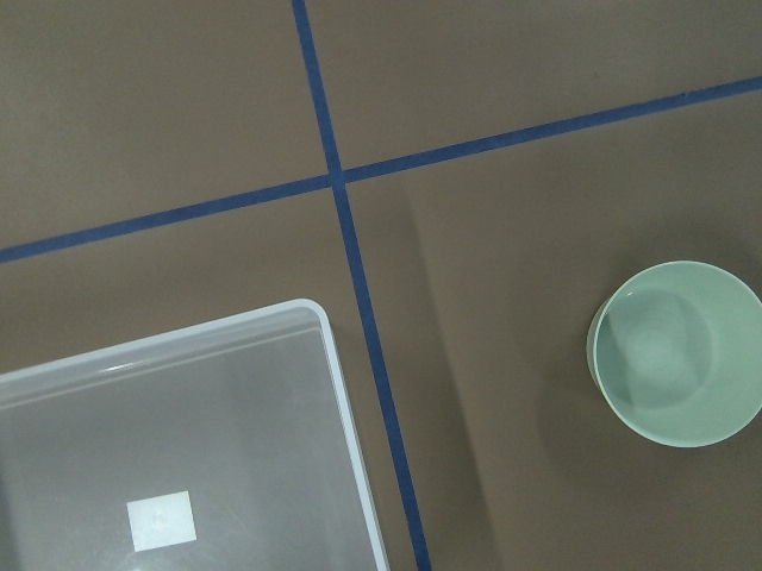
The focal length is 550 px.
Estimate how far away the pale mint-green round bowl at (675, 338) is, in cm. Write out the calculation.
True size ≈ 12.4 cm
Edges: (674, 262), (674, 445)
Size in pixels = 445 - 262 = 183 px
Distance from the camera = focal length × true size / size in pixels = 550 × 12.4 / 183 = 37.3 cm
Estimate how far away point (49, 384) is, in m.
0.403
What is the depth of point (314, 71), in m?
0.417
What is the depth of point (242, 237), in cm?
41.1
